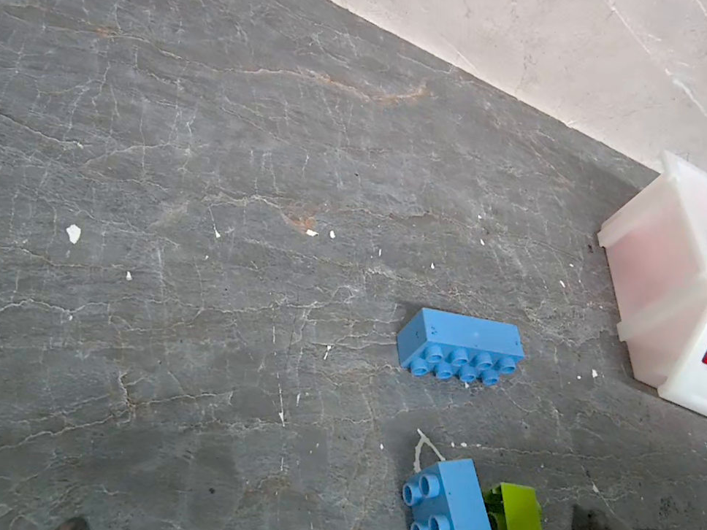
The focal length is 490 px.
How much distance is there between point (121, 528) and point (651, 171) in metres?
0.593

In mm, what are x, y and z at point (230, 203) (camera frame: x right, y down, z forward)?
(-74, -35, 292)

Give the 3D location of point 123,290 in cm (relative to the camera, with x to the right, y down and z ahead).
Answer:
(-11.3, 1.1, 23.7)

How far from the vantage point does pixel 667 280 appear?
1.147 ft

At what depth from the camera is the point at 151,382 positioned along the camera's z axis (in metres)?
0.220

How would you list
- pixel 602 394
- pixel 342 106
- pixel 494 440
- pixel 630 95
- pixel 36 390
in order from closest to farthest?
pixel 36 390
pixel 494 440
pixel 602 394
pixel 342 106
pixel 630 95

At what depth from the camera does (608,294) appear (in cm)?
39.8

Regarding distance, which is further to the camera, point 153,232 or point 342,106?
point 342,106

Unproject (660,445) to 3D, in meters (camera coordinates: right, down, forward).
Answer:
(0.205, 0.113, 0.331)

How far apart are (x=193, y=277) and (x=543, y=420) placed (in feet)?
0.726

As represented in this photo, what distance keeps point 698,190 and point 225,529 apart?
420 millimetres

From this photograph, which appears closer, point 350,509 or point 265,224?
point 350,509

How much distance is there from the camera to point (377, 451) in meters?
0.246

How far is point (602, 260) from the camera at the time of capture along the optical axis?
16.55 inches

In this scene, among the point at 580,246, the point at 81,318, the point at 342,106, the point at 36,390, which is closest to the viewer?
the point at 36,390

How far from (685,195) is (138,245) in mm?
372

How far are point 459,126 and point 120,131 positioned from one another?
28.3cm

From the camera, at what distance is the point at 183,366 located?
0.230 m

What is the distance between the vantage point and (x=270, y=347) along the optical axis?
25.3 cm

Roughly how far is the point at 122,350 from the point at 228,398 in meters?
0.053

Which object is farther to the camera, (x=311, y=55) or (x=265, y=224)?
(x=311, y=55)

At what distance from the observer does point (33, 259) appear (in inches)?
8.95

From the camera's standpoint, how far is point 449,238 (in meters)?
0.357
